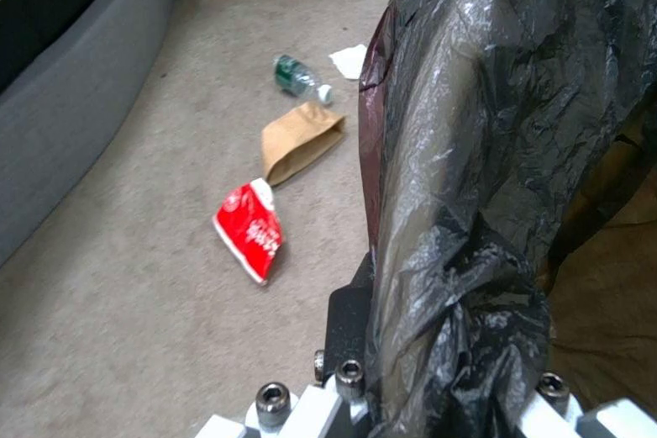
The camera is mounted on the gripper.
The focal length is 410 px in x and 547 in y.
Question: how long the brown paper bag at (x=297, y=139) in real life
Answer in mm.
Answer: ~175 millimeters.

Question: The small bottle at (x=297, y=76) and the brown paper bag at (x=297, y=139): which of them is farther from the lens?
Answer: The small bottle.

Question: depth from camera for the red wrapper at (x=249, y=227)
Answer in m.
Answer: ~0.669 meters.

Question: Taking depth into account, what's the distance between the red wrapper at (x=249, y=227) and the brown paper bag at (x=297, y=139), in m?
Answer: ~0.170 meters.

